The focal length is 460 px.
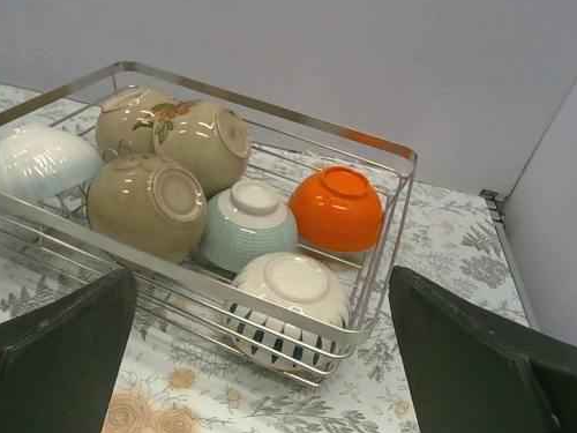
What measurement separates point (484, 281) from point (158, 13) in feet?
1.885

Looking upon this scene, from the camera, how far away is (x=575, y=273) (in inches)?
20.17

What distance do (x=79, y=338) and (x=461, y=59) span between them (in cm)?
64.9

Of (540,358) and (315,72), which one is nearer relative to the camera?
(540,358)

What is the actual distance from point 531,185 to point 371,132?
24.3 centimetres

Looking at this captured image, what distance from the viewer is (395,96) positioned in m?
0.677

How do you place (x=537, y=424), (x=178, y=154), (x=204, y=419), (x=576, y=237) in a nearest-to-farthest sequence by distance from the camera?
1. (x=537, y=424)
2. (x=204, y=419)
3. (x=178, y=154)
4. (x=576, y=237)

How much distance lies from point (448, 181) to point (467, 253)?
189 millimetres

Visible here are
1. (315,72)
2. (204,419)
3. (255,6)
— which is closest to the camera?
(204,419)

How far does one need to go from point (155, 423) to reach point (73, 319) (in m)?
0.279

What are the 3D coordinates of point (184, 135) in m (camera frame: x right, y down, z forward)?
(-0.105, -0.081, 0.451)

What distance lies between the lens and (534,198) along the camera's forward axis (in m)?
0.647

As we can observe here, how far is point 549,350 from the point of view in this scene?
0.083 metres

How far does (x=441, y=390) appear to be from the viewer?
0.106 m

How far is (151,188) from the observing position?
36.8cm

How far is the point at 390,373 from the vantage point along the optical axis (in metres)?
0.418

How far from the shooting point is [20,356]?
7.8 centimetres

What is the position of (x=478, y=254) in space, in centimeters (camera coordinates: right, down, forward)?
(24.2, 4.9, 58.9)

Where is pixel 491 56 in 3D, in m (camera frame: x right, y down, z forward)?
(0.273, -0.217, 0.625)

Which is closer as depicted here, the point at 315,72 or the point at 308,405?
the point at 308,405

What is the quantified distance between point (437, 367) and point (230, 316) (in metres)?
0.255

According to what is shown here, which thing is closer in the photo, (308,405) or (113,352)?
(113,352)

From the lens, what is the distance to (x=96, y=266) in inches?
17.67
